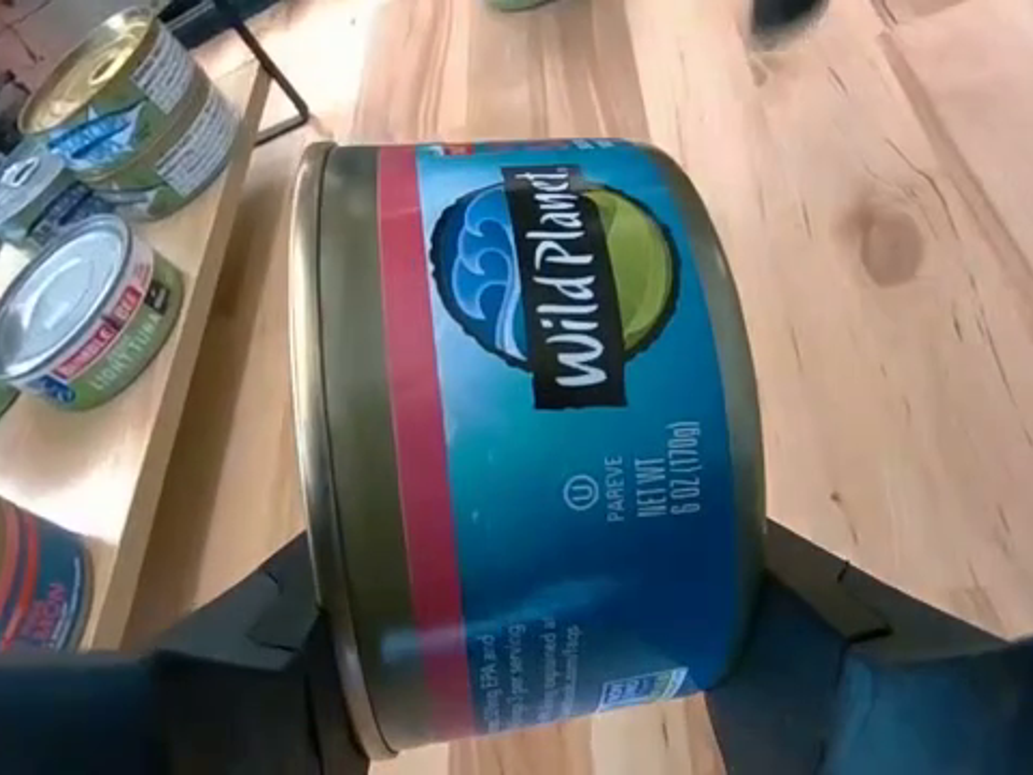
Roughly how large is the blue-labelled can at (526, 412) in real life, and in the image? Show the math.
Real size ≈ 6.7 cm
Edges: (499, 143), (557, 720)
Size in the image = √((557 - 499)² + (720 - 143)²) = 580 px
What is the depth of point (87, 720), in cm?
3.5
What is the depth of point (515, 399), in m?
0.068
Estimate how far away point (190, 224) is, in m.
0.342
